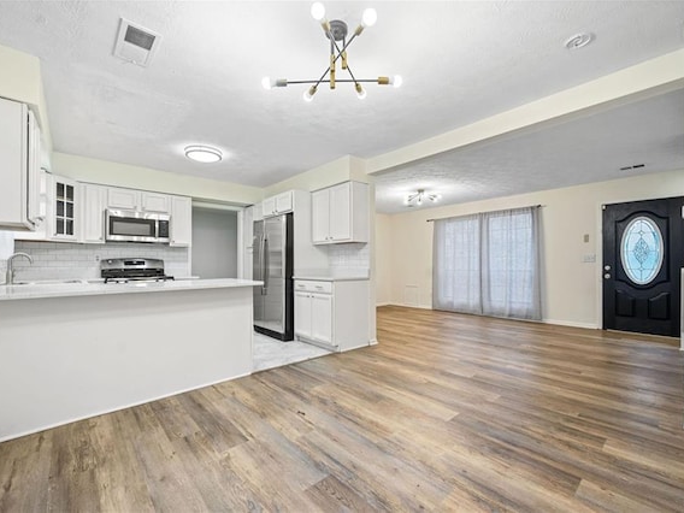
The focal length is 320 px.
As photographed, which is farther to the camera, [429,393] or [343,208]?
[343,208]

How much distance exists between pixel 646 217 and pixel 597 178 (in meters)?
0.88

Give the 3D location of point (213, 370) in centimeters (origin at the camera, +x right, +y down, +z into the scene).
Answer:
(-115, 102, 284)

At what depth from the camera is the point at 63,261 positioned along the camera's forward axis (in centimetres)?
433

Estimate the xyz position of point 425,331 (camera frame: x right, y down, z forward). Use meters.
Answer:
(1.33, 1.20, 5.10)

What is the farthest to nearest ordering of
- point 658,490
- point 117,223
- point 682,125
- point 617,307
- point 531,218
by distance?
1. point 531,218
2. point 617,307
3. point 117,223
4. point 682,125
5. point 658,490

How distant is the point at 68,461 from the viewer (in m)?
1.71

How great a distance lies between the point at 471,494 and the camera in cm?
149

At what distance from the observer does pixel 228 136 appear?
138 inches

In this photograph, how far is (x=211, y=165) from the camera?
14.9ft

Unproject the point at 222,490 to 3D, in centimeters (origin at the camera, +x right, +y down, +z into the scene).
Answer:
(-57, 111, 150)

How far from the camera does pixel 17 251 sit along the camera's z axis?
400 centimetres

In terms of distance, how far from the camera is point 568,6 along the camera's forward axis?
1.75 metres

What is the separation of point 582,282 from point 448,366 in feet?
12.5

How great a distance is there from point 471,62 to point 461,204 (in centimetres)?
529

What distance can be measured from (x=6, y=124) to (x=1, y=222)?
24.5 inches

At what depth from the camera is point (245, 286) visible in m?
2.96

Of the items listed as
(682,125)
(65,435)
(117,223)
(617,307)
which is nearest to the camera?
(65,435)

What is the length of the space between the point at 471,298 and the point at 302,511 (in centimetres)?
631

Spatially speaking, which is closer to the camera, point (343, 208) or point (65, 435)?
point (65, 435)

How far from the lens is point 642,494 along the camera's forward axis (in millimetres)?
1496

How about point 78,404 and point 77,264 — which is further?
point 77,264

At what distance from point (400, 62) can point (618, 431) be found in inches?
111
